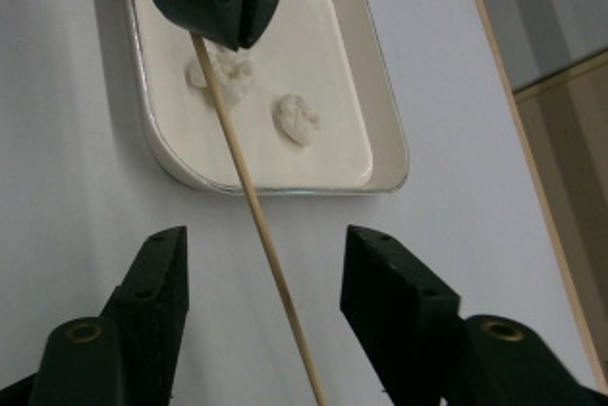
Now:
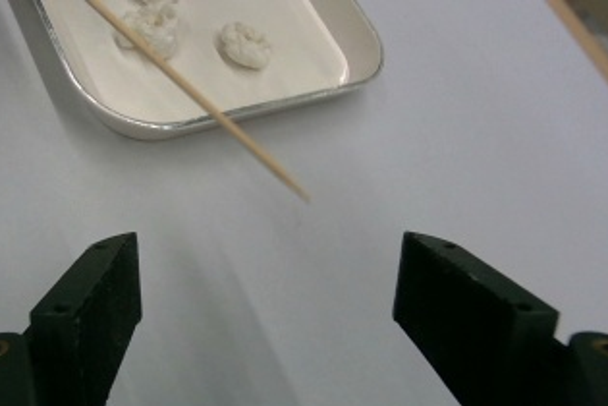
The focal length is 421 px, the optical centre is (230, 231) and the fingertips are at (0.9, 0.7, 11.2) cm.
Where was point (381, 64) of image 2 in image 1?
[404, 179]
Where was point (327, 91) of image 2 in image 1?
[354, 192]
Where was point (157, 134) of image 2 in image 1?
[200, 186]
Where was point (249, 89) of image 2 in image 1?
[290, 162]
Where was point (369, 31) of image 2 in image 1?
[401, 143]
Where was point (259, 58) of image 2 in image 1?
[308, 137]
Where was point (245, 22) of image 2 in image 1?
[305, 99]
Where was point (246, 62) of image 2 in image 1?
[295, 137]
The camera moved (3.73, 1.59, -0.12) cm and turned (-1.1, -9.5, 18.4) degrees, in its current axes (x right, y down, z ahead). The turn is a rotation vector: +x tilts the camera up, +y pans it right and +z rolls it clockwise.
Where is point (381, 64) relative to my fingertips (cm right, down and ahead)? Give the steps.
Same point in image 1: (404, 179)
Lens distortion: small
Corrected for the turn = (404, 179) rotated by (1.1, 9.5, -18.4) degrees = (462, 97)
Shift in x = 462 - 381 = 81 px
Pixels from centre = 462 - 230 = 232 px
Depth = (focal length × move right - pixels from centre × move ahead) / shift = (421 × 3.73 - 232 × (-0.12)) / 81 = (1570.33 - (-27.84)) / 81 = 1598.17 / 81 = 19.7 cm
Right of the camera = (x - centre x) × depth / focal length = (381 - 230) × 19.7 / 421 = 7.1 cm
Down from the camera = (y - centre y) × depth / focal length = (64 - 231) × 19.7 / 421 = -7.8 cm
From the fingertips = (right, down, depth) - fingertips = (7.1, -7.8, 19.7) - (0.9, 0.7, 11.2) = (6.2, -8.5, 8.5) cm
Between the fingers? no
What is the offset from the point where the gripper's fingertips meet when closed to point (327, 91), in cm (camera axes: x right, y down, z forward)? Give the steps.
Same point in image 1: (354, 192)
Lens distortion: small
Corrected for the turn = (354, 192) rotated by (1.1, 9.5, -18.4) degrees = (412, 130)
Shift in x = 412 - 327 = 85 px
Pixels from centre = 412 - 230 = 182 px
Depth = (focal length × move right - pixels from centre × move ahead) / shift = (421 × 3.73 - 182 × (-0.12)) / 85 = (1570.33 - (-21.84)) / 85 = 1592.17 / 85 = 18.7 cm
Right of the camera = (x - centre x) × depth / focal length = (327 - 230) × 18.7 / 421 = 4.3 cm
Down from the camera = (y - centre y) × depth / focal length = (91 - 231) × 18.7 / 421 = -6.2 cm
From the fingertips = (right, down, depth) - fingertips = (4.3, -6.2, 18.7) - (0.9, 0.7, 11.2) = (3.4, -6.9, 7.5) cm
Between the fingers? no
